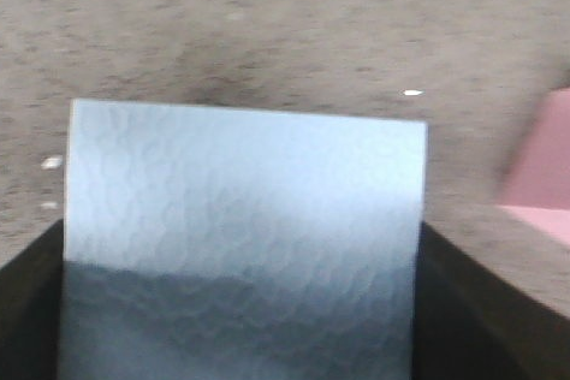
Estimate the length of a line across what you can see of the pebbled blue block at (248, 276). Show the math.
Physical size ≈ 5.8 cm
Endpoints: (65, 266), (411, 286)
Size in pixels = sqrt((411 - 65)^2 + (286 - 266)^2) = 347 px
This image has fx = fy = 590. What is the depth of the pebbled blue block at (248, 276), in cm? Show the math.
Distance = focal length * physical size / size in pixels = 590 * 5.8 / 347 = 9.9 cm
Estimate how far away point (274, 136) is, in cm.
10.0
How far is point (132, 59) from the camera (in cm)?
25.6
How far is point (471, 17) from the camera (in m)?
0.277
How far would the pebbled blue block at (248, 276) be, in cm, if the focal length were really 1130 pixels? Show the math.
Distance = focal length * physical size / size in pixels = 1130 * 5.8 / 347 = 18.9 cm
